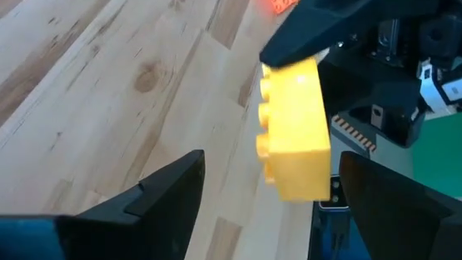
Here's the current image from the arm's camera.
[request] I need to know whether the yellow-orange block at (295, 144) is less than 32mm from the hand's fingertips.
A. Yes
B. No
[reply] A
